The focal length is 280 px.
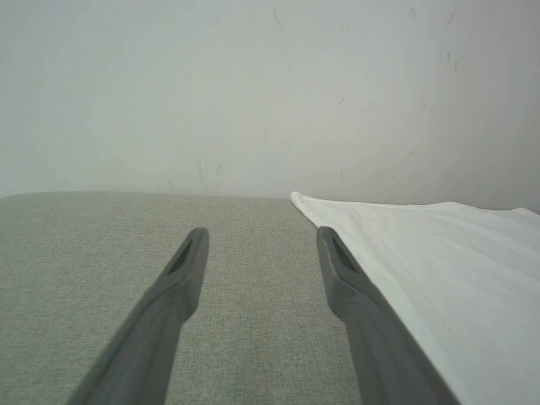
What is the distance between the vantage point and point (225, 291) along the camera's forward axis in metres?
0.22

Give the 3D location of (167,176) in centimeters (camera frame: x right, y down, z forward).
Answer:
(-18.5, -4.6, 50.6)

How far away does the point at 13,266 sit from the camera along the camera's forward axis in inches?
9.22

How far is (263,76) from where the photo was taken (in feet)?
1.41

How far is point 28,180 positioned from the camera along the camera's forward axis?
1.625 ft

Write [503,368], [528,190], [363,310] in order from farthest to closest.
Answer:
[528,190] → [503,368] → [363,310]

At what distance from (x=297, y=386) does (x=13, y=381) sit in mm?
160

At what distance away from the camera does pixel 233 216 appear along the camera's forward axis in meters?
0.33

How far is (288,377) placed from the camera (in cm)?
16.4

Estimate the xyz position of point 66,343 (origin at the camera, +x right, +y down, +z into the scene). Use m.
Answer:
(-0.128, 0.089, 0.175)

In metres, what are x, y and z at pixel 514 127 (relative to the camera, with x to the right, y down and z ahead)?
(0.458, -0.140, 0.500)

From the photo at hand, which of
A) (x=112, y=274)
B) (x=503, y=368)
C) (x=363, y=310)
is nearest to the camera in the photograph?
(x=363, y=310)

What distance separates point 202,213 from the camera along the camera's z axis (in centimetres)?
33.3

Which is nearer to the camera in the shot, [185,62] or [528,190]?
[185,62]

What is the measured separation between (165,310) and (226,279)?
16.5 cm

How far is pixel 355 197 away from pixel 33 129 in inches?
22.86

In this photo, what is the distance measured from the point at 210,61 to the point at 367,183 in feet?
1.16

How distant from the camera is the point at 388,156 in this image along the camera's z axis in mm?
514

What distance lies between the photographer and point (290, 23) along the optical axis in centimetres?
39.4

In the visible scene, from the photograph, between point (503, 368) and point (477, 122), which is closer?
point (503, 368)

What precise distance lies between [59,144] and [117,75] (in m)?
0.16

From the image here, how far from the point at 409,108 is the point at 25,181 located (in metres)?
0.69

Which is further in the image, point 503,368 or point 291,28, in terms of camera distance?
point 291,28
